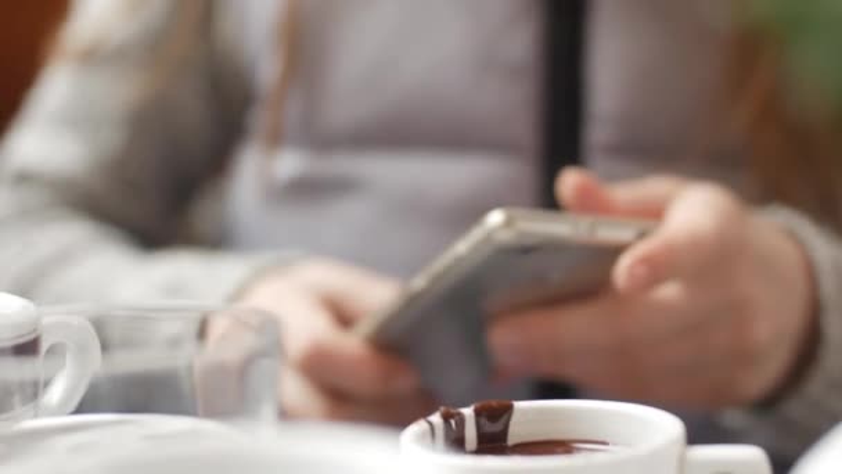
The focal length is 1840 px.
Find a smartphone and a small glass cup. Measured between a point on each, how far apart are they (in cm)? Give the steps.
Smartphone: at (496, 288), depth ≈ 69.7 cm
Small glass cup: at (183, 362), depth ≈ 54.7 cm
Gap in the image plane ≈ 10.1 cm
Depth gap = 69.7 − 54.7 = 15.0 cm
Distance = √(gap in the image plane² + depth gap²) = √(10.1² + 15.0²) = 18.1 cm
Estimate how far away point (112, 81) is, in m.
1.015
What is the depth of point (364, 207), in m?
0.951
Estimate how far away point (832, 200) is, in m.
0.920
